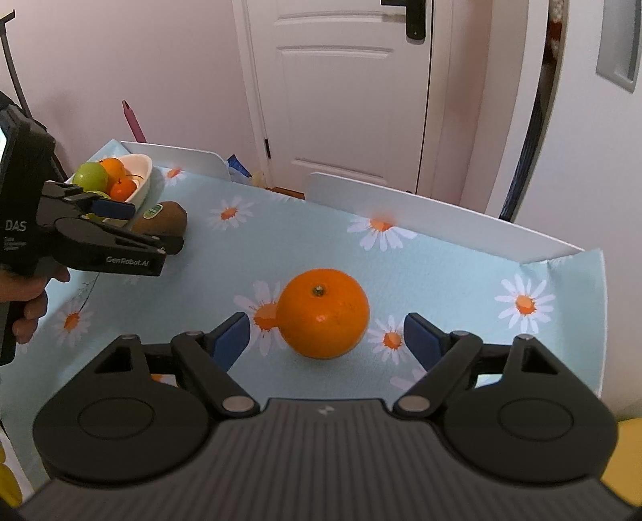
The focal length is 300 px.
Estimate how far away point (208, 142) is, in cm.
116.9
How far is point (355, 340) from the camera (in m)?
0.173
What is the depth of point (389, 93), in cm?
98.7
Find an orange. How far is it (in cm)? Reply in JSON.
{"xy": [323, 313], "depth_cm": 16.6}
